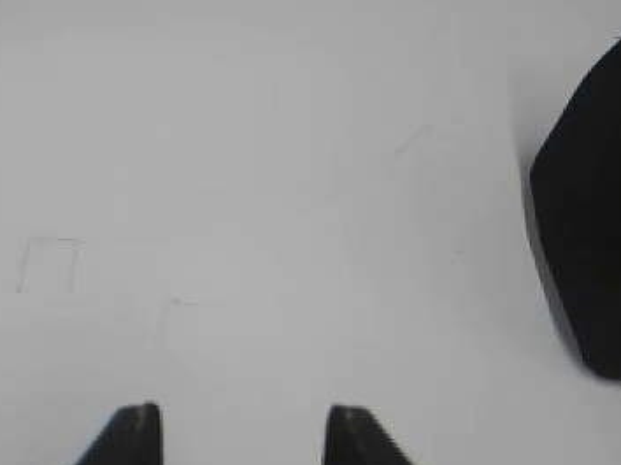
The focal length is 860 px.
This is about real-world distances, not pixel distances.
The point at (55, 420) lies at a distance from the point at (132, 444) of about 29 centimetres.
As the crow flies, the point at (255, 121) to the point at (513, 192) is 15 centimetres.
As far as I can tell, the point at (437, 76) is 57 centimetres from the camera.
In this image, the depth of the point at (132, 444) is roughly 10 centimetres.
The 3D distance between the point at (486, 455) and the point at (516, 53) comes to 30 centimetres.
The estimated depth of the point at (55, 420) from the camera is 37 centimetres.
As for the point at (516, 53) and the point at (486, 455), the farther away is the point at (516, 53).
